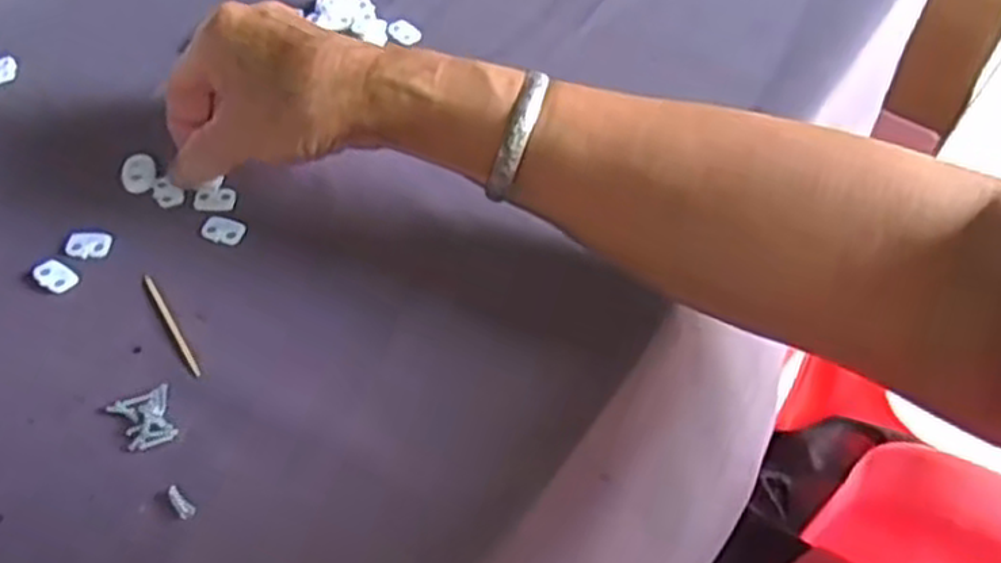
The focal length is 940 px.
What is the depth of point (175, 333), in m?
0.387
